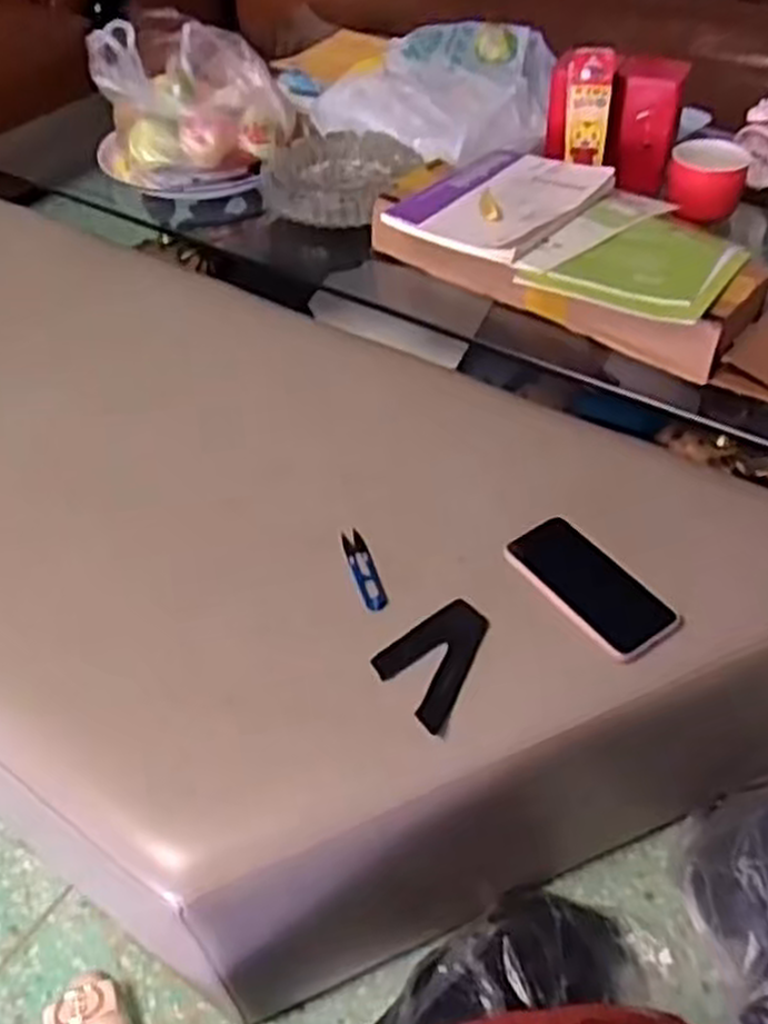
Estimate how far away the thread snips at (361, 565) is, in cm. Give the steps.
Edge pixels: (350, 532), (380, 611)
True size parallel to the image plane ≈ 8.0 cm
Apparent size = √((380 − 350)² + (611 − 532)²) = 85 px
Focal length ≈ 880 px
Distance from the camera = focal length × true size / apparent size = 880 × 8.0 / 85 = 82.8 cm
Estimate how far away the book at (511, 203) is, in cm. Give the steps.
Edge pixels: (400, 231), (611, 168)
True size parallel to the image plane ≈ 27.3 cm
Apparent size = √((611 − 400)² + (231 − 168)²) = 220 px
Distance from the camera = focal length × true size / apparent size = 880 × 27.3 / 220 = 109.2 cm
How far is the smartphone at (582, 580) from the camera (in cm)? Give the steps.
Edge pixels: (523, 533), (657, 644)
True size parallel to the image plane ≈ 15.8 cm
Apparent size = √((657 − 523)² + (644 − 533)²) = 174 px
Distance from the camera = focal length × true size / apparent size = 880 × 15.8 / 174 = 79.9 cm
